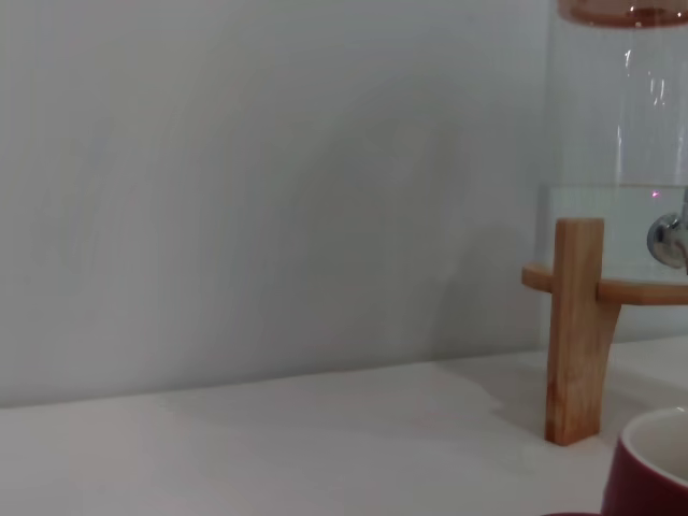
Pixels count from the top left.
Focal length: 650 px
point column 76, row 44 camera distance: 46 cm
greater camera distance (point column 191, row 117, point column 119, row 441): point column 191, row 117
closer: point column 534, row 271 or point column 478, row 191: point column 534, row 271
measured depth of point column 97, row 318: 49 cm
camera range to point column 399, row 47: 55 cm
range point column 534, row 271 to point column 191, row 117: 27 cm
